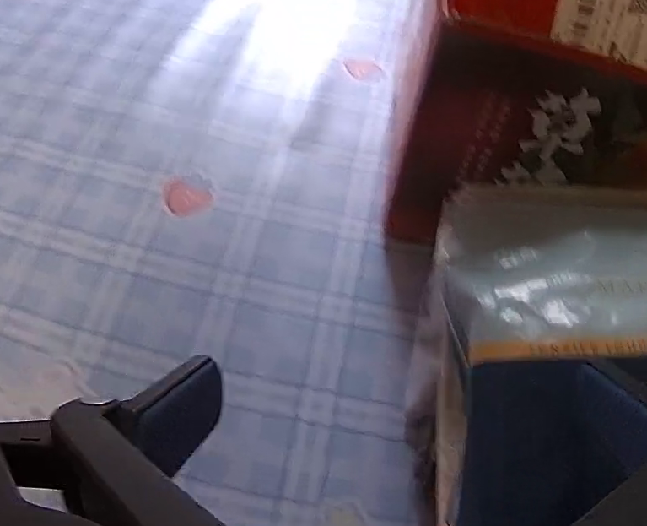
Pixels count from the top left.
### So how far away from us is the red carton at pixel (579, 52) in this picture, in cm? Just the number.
22.0

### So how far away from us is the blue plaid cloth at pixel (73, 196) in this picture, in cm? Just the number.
31.1

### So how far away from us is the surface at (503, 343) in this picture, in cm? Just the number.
17.9

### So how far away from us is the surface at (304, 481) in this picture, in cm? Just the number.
24.0

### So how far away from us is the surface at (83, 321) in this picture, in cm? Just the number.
26.9

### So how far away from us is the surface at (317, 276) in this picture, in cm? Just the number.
30.2

